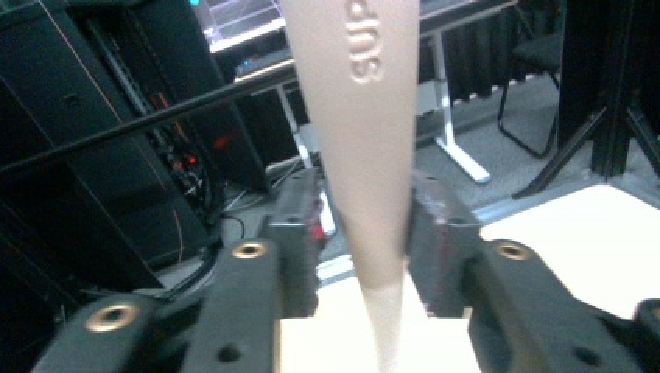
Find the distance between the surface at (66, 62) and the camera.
Maybe 1.09 m.
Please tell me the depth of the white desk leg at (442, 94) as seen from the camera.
1.58 m from the camera.
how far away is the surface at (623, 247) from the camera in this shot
Looks like 0.41 m.
